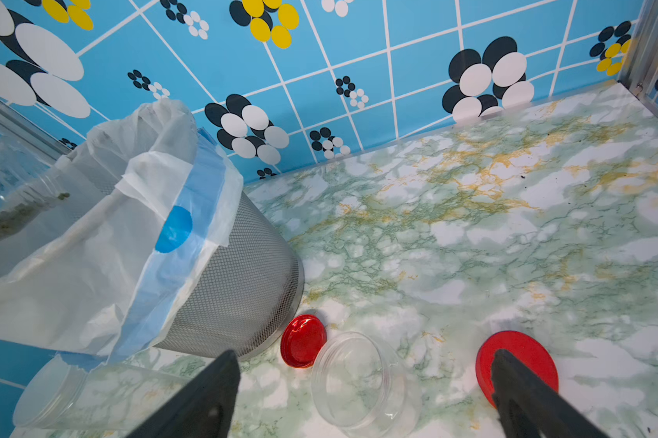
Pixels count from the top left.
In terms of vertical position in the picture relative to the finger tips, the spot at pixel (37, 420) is further down.
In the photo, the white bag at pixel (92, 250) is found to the left of the gripper.
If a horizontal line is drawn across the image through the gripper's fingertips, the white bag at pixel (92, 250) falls above it.
